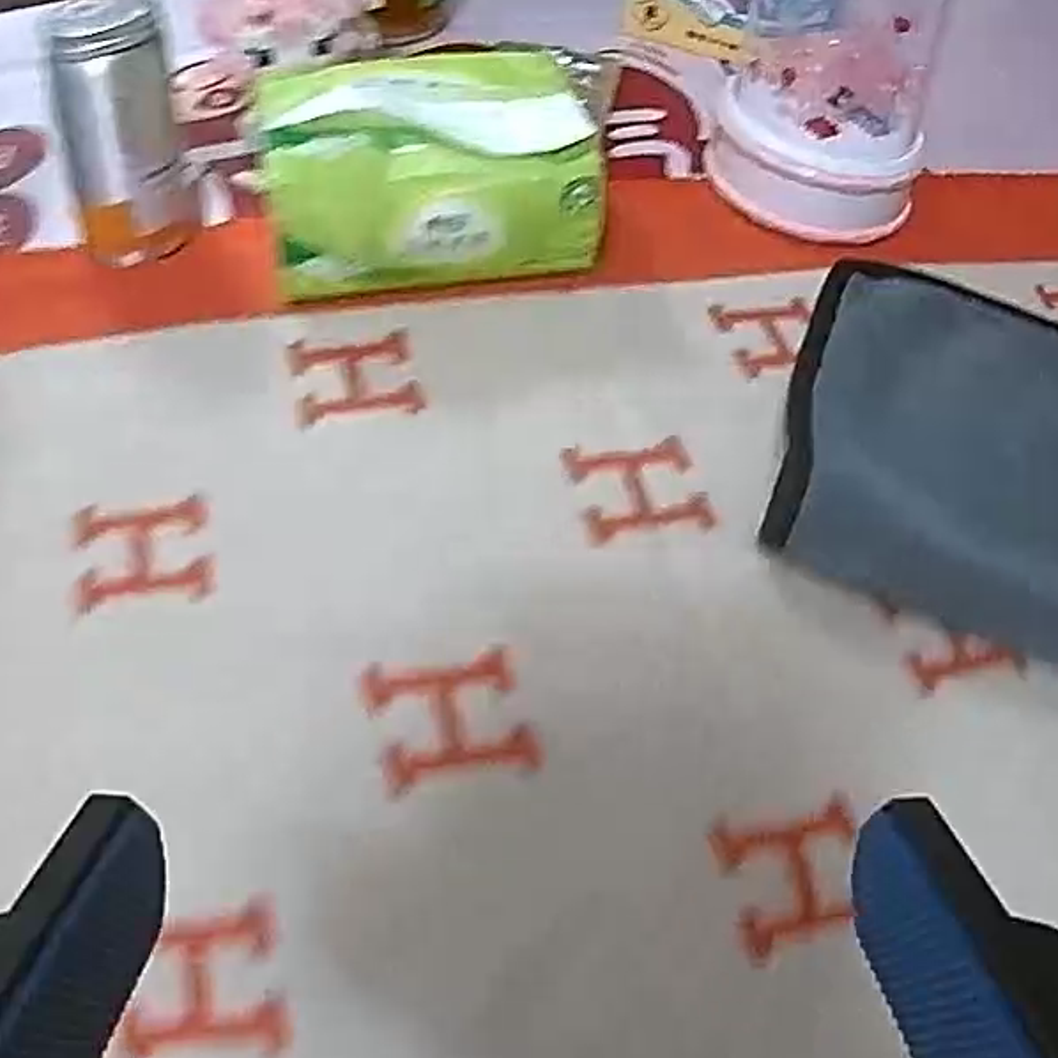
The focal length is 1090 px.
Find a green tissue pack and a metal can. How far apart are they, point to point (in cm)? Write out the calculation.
Green tissue pack: at (459, 165), depth ≈ 40.7 cm
Metal can: at (114, 110), depth ≈ 40.2 cm
Gap across the image ≈ 14.4 cm
Depth gap = 40.7 − 40.2 = 0.5 cm
Total distance = √(gap across the image² + depth gap²) = √(14.4² + 0.5²) = 14.4 cm
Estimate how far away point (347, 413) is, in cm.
40.5
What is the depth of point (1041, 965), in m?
0.082
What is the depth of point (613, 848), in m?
0.307
